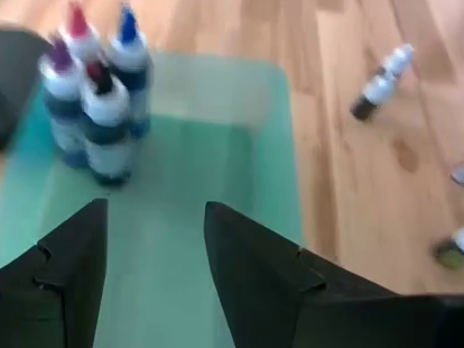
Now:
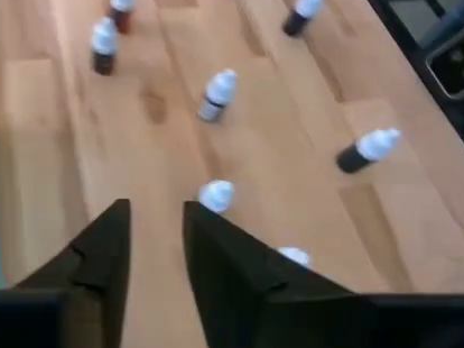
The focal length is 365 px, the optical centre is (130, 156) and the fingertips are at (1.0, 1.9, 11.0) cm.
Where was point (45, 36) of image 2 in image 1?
[312, 80]
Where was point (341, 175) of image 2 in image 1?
out of view
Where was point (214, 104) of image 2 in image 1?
out of view
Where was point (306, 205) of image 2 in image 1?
out of view
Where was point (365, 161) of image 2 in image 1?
out of view
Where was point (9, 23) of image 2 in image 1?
[285, 63]
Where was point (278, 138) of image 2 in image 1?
out of view
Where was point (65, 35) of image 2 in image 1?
[330, 83]
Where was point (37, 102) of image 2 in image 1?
[302, 124]
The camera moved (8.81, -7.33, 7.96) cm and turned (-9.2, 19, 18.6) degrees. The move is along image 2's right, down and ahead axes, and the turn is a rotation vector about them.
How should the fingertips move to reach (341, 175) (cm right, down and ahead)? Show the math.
Match in image 1: out of view, so can't triangulate
Depth by eye ≈ 27.2 cm
Right of the camera ≈ 15.9 cm
Down from the camera ≈ 1.5 cm
Offset = (right, down, depth) − fingertips = (15.9, 1.5, 27.2) − (1.0, 1.9, 11.0) = (14.9, -0.4, 16.2) cm
Between the fingers? no
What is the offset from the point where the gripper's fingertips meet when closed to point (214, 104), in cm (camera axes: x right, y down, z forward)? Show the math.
Match in image 1: out of view, so can't triangulate
Depth by eye ≈ 26.1 cm
Right of the camera = (x − centre x) × depth / focal length = (214 − 130) × 26.1 / 365 = 6.0 cm
Down from the camera = (y − centre y) × depth / focal length = (104 − 156) × 26.1 / 365 = -3.7 cm
Offset = (right, down, depth) − fingertips = (6.0, -3.7, 26.1) − (1.0, 1.9, 11.0) = (5.0, -5.6, 15.1) cm
Between the fingers? no
